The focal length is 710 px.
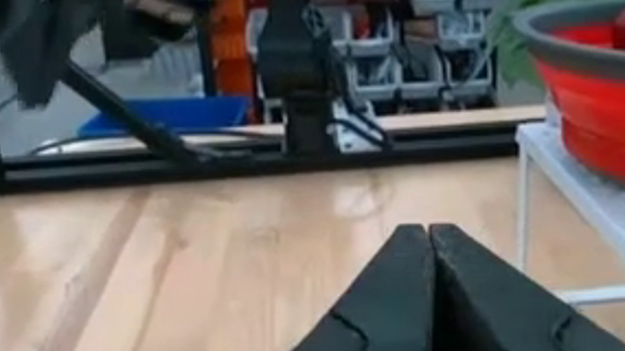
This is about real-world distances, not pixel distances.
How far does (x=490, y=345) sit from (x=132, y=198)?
728 millimetres

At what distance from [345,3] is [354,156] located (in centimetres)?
173.1

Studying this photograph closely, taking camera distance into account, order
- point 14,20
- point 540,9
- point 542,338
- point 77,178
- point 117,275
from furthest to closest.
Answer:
1. point 77,178
2. point 117,275
3. point 540,9
4. point 14,20
5. point 542,338

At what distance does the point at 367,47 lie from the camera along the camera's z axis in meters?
2.385

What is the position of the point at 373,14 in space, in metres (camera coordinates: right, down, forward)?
(0.218, -0.565, 2.449)

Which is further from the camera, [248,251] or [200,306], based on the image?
[248,251]

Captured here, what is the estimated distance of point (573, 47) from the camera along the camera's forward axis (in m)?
0.322

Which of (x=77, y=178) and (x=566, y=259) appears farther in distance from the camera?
(x=77, y=178)

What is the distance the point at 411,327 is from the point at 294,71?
27.43 inches

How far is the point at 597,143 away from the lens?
1.171 ft

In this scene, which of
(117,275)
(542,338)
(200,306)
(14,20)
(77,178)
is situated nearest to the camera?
(542,338)

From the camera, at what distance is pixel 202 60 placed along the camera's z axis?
2927mm

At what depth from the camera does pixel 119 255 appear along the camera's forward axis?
646 mm

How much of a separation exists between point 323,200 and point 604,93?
0.424 m

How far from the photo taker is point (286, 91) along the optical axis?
78.1 cm

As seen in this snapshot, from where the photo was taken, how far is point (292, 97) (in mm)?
787

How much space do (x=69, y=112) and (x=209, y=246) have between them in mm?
3472

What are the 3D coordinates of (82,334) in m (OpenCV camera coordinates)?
(-0.167, 0.115, 0.535)

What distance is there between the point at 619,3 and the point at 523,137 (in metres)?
0.108

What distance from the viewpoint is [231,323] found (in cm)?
53.0

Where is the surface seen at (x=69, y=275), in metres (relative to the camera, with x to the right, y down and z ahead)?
(-0.205, 0.083, 0.618)

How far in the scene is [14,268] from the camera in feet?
2.098

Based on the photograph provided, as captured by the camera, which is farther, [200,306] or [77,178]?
[77,178]
